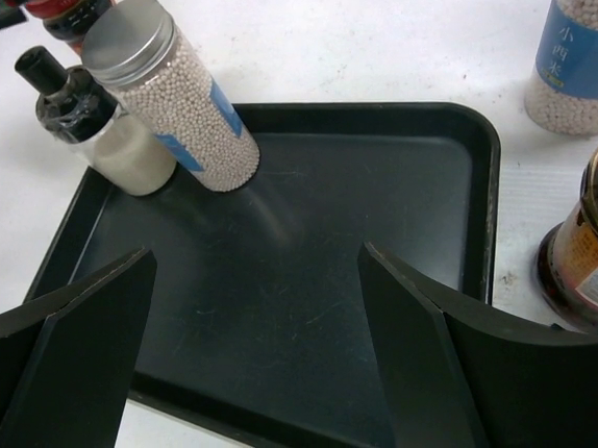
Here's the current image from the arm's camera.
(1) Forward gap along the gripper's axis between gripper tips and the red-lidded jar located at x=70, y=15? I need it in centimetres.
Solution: I'd say 25.0 centimetres.
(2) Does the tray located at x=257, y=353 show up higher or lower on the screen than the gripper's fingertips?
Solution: In the picture, the tray located at x=257, y=353 appears lower than the gripper's fingertips.
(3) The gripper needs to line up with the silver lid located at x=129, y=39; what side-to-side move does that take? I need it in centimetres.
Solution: 7.2 centimetres to the left.
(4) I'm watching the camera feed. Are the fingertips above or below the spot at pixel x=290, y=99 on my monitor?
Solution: The fingertips appear below the spot at pixel x=290, y=99 in the picture.
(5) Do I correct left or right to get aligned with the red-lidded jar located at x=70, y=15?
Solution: left
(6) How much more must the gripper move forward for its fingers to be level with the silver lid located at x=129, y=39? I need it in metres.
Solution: About 0.135 metres.
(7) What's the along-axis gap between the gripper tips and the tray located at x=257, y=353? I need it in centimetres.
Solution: 1.8 centimetres or so.
